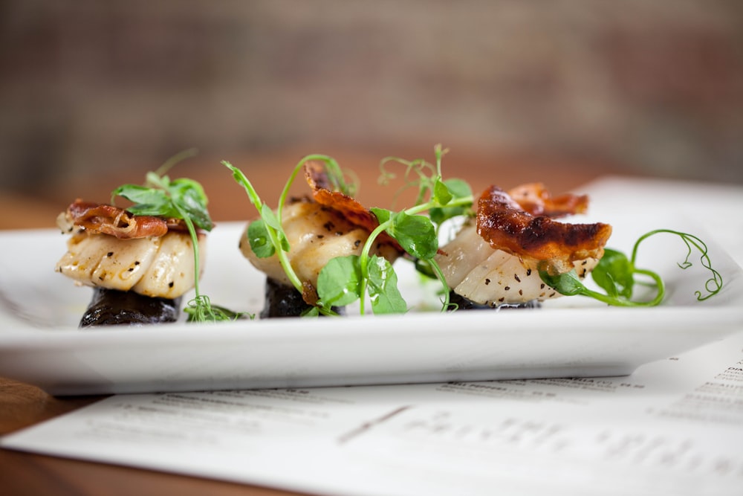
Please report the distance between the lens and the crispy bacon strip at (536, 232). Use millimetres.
319 millimetres
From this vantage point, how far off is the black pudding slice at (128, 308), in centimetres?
34 centimetres
